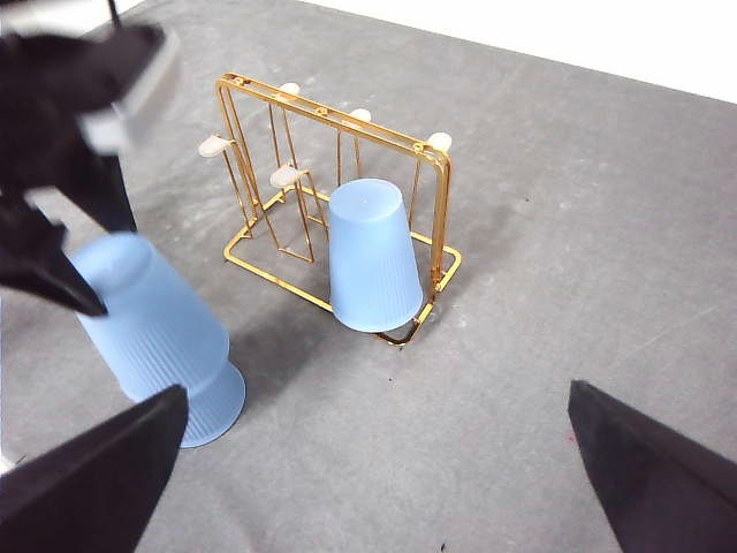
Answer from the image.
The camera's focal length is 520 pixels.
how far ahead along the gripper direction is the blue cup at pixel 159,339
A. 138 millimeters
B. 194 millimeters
B. 194 millimeters
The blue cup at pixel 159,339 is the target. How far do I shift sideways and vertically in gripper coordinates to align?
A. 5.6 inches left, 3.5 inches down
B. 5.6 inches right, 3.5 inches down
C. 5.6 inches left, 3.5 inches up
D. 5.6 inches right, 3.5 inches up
A. 5.6 inches left, 3.5 inches down
